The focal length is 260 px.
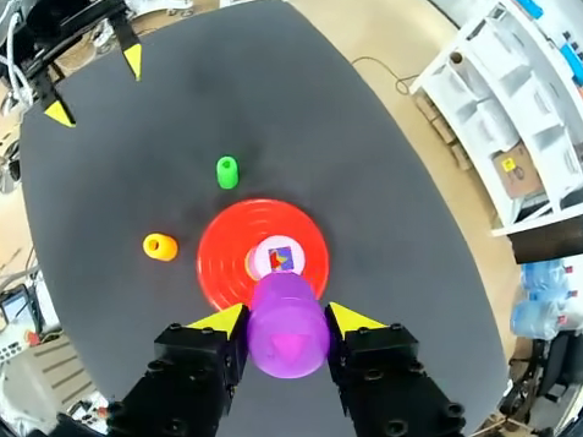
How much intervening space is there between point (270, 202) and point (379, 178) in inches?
7.28

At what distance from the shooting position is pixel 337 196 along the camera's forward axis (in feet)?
1.239

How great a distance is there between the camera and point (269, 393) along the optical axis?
0.989ft

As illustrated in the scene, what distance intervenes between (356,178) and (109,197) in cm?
38.1

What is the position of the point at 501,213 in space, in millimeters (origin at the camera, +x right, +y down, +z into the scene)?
(1239, -22, 1155)

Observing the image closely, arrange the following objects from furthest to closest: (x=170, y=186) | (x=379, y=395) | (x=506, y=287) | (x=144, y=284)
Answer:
(x=506, y=287), (x=170, y=186), (x=144, y=284), (x=379, y=395)

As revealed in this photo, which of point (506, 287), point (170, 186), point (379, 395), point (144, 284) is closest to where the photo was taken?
point (379, 395)

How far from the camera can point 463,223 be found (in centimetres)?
130.8

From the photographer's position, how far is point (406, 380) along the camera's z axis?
0.063 m

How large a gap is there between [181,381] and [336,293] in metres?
0.307

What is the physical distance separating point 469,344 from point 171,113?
0.676m

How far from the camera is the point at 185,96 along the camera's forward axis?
14.51 inches

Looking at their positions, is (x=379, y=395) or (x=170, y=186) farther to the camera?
(x=170, y=186)

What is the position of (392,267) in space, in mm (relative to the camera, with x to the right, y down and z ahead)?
(155, 76, 370)

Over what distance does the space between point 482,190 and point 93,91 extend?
1968mm

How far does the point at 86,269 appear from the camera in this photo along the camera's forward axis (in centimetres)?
28.8

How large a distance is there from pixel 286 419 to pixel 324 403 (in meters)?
0.061

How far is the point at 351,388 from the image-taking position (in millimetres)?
64

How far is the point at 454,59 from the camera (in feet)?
3.207

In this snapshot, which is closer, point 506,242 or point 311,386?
point 311,386

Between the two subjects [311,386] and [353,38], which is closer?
[311,386]

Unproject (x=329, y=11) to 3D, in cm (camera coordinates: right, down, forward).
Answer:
(28.5, -158.8, 150.3)

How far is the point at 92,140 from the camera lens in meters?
0.325
